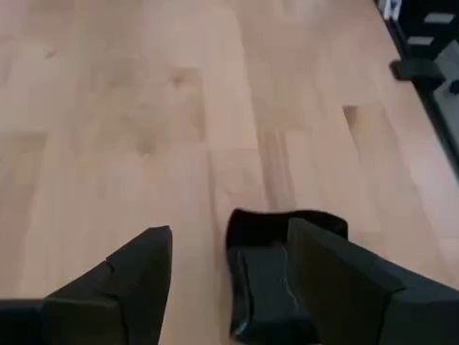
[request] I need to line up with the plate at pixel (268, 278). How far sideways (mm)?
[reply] right: 36
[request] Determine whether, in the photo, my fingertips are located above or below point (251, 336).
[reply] above
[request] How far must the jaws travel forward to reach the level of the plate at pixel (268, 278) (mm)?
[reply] 73
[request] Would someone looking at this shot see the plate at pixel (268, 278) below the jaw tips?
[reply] yes
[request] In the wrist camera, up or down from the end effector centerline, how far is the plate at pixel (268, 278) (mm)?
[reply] down: 79
